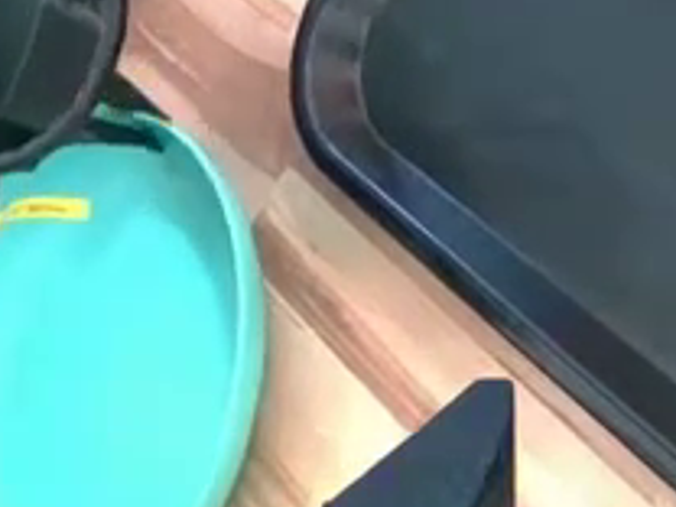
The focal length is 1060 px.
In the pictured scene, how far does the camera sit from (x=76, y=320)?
0.562 meters

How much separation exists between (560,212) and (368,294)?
94 mm

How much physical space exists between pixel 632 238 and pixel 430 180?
96 mm

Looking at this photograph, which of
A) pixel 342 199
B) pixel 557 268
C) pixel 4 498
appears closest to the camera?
pixel 557 268

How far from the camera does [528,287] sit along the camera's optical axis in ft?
1.202

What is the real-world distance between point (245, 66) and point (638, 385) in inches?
10.74

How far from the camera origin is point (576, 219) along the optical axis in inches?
14.39

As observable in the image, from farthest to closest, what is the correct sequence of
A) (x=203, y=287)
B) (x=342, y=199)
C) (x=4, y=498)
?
1. (x=4, y=498)
2. (x=203, y=287)
3. (x=342, y=199)

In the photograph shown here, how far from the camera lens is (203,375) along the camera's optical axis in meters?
0.486

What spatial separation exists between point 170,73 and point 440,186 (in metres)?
0.204

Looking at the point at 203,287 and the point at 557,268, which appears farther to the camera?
the point at 203,287

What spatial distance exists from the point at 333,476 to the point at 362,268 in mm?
84

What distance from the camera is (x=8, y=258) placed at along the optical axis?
0.600 m

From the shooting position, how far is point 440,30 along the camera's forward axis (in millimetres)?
434

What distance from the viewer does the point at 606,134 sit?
1.197 feet

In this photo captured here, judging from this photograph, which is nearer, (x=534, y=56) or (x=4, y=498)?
(x=534, y=56)

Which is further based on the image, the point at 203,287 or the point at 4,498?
the point at 4,498

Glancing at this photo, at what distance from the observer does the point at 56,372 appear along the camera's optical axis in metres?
0.565

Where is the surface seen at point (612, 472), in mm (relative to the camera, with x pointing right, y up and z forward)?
(90, -72, 336)

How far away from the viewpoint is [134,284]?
0.535 m

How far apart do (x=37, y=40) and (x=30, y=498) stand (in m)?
0.261

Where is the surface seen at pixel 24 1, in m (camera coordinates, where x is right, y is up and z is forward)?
(-0.104, 0.086, 0.385)

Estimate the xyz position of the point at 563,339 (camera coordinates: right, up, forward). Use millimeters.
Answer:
(76, -29, 344)
